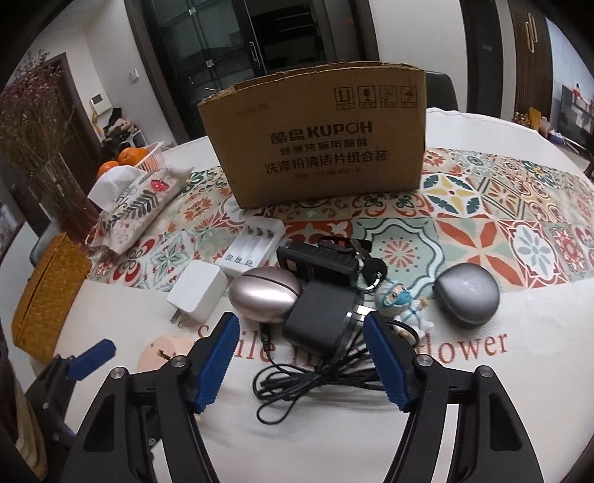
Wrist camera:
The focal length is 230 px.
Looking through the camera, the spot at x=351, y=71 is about 14.7 centimeters away.
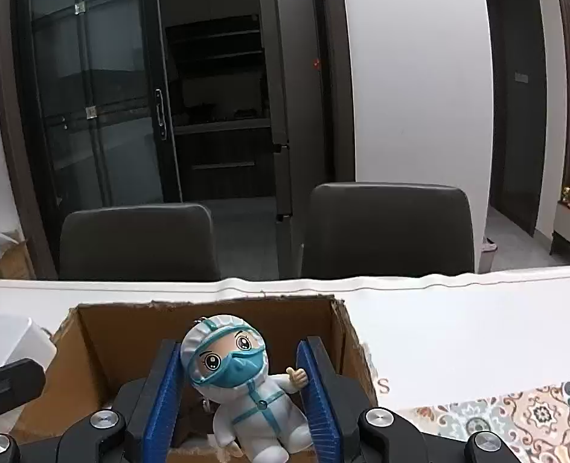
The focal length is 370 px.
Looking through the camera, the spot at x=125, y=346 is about 30.2 centimeters away.
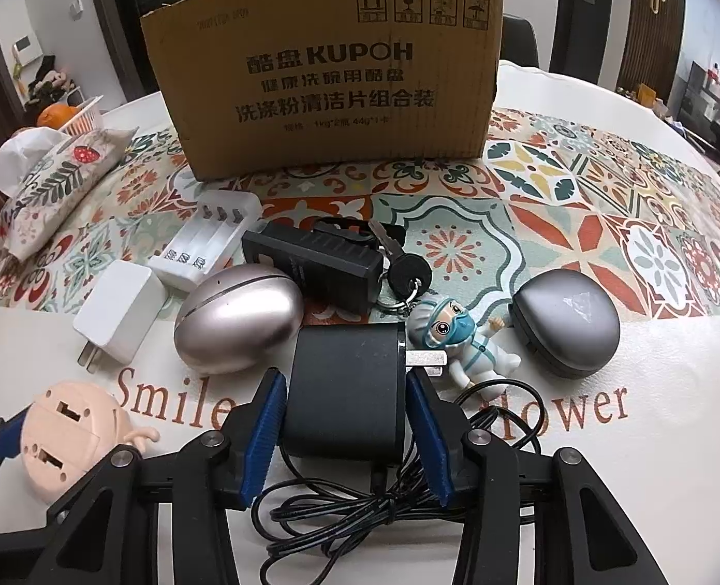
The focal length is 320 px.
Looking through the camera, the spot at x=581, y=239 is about 17.8 centimeters away.
